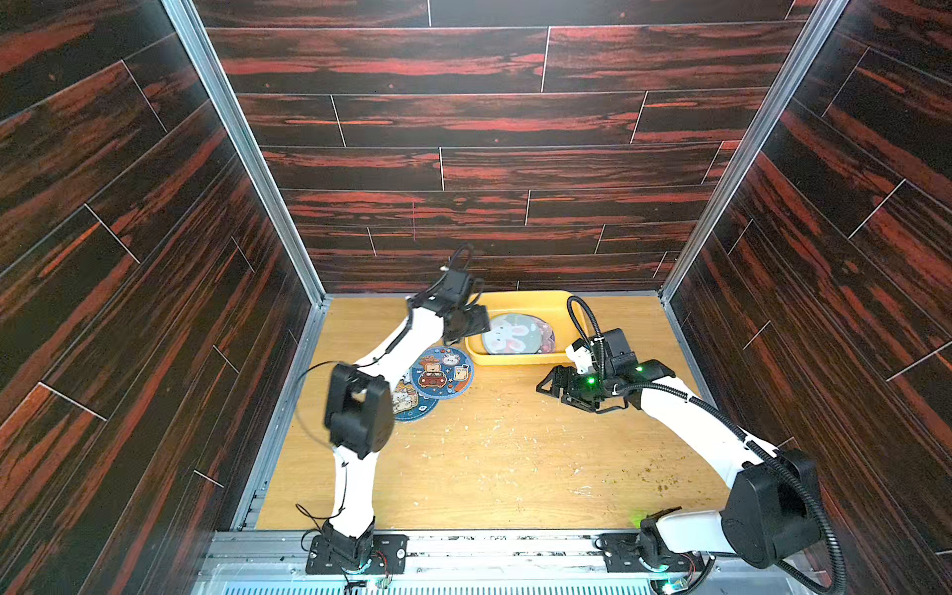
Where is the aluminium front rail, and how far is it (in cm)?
(229, 564), 74.0 cm
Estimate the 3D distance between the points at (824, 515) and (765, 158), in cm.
78.2
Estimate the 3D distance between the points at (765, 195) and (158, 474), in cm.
135.8
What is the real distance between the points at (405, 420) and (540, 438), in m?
0.34
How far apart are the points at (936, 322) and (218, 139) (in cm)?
131.6
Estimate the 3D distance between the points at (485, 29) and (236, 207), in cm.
66.0
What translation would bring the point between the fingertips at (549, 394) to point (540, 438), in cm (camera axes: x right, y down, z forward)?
-1.0, 12.1, 6.6
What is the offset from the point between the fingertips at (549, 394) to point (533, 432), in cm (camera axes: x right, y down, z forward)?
-2.3, 11.0, 8.7
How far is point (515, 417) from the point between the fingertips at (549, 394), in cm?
14.9
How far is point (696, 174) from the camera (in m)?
0.93
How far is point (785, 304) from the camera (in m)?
0.78
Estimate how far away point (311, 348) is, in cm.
110.3
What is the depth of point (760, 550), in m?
0.43
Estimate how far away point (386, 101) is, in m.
0.79
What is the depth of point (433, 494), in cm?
83.4
